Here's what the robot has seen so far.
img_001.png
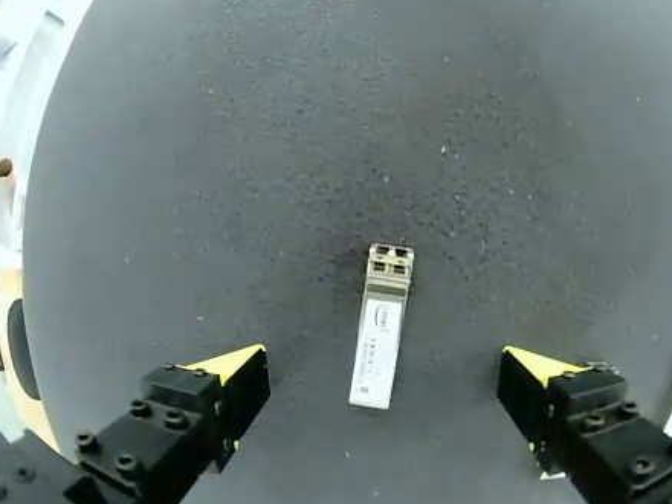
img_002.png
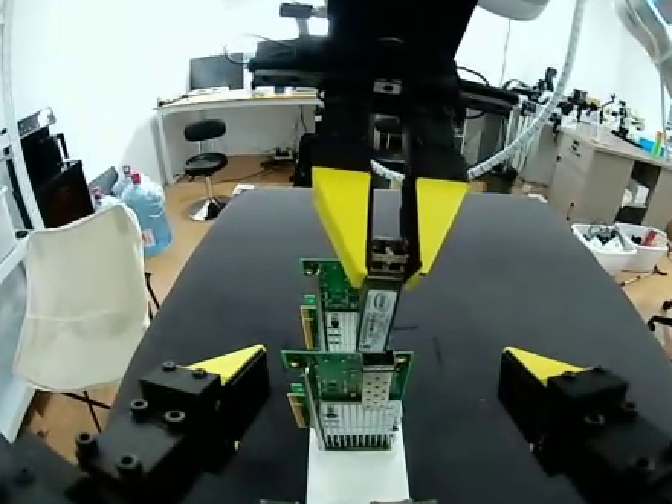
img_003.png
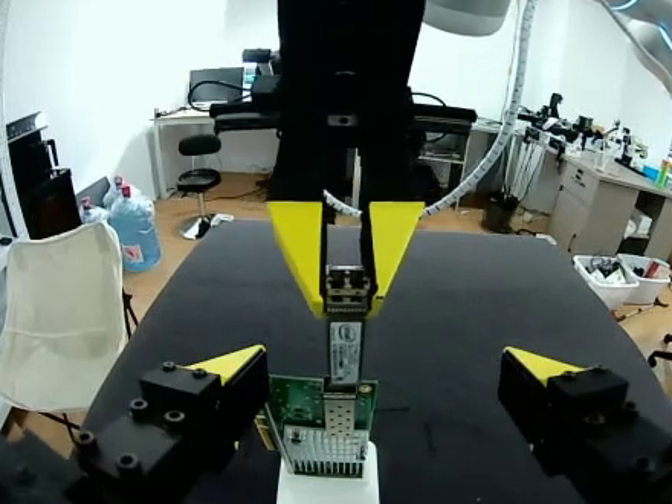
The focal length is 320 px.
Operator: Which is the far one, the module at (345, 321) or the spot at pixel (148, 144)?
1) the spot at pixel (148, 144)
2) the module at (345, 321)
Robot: 1
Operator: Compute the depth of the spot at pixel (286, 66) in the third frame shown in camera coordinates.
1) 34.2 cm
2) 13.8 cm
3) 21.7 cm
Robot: 2
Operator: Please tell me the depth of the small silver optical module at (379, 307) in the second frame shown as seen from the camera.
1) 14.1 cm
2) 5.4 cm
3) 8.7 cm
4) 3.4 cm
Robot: 1
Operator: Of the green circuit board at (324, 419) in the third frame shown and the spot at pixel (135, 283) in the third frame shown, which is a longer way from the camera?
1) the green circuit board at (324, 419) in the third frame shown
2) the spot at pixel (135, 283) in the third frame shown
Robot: 2
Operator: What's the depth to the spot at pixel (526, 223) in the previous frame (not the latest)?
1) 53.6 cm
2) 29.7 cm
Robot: 1
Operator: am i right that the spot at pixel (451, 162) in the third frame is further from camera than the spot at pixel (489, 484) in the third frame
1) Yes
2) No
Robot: 1
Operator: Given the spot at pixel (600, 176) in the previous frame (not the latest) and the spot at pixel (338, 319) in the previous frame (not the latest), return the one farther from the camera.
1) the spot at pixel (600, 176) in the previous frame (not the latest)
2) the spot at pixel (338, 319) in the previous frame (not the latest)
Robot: 1
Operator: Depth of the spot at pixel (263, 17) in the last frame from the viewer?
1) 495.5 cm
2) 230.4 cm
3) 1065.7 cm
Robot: 2
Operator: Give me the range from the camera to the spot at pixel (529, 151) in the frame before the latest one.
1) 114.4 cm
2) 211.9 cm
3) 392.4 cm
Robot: 2
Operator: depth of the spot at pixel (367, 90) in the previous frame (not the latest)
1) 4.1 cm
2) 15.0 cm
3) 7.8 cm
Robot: 2
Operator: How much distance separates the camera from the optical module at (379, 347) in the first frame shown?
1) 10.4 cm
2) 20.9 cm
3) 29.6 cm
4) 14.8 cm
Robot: 1
